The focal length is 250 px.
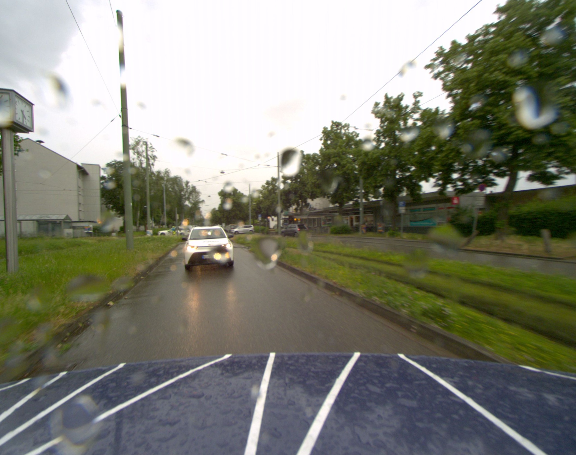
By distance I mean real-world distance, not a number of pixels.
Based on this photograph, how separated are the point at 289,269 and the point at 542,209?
18.0 metres

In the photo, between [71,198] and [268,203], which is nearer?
[71,198]

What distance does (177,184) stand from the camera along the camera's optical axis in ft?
212

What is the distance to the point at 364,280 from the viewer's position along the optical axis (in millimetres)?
5389

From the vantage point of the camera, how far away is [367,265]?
8860 mm

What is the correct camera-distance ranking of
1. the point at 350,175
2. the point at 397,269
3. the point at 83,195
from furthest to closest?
the point at 83,195 > the point at 350,175 > the point at 397,269

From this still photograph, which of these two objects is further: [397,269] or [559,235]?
[559,235]

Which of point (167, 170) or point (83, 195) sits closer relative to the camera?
point (83, 195)

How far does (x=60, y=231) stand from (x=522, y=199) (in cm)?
4874

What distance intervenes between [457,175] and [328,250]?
37.7 feet

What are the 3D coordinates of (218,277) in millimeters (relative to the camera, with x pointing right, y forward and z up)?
(-2209, 7802, -1601)

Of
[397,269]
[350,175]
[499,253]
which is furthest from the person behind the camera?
[350,175]

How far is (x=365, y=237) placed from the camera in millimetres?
24081

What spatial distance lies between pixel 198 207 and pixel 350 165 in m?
59.2

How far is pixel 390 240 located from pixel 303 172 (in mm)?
22468

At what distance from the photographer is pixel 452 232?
857 inches

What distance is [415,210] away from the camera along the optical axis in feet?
87.9

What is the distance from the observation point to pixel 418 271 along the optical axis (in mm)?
7777

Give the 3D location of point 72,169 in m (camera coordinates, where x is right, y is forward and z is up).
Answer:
(-33.69, 37.04, 9.08)

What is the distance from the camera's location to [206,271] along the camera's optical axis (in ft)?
28.5

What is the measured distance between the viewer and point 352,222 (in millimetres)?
43855

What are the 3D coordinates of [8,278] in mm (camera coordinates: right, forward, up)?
(-6334, 5286, -1163)

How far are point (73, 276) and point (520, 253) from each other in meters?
16.5
